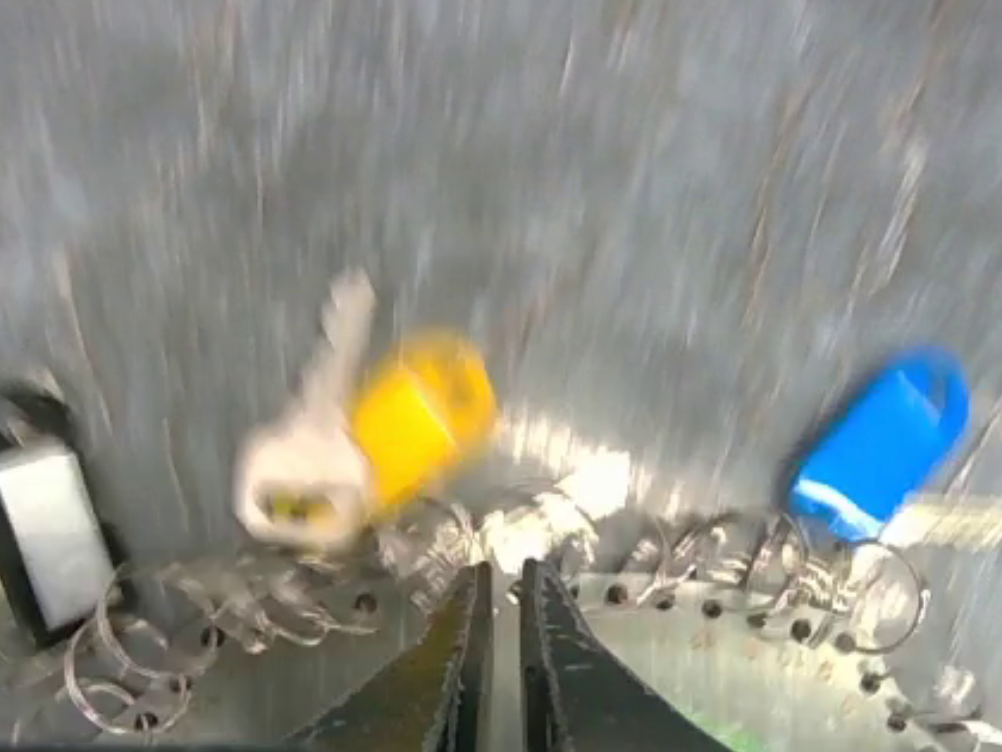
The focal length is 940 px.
sensor-to-blue tag distance: 19.5 centimeters
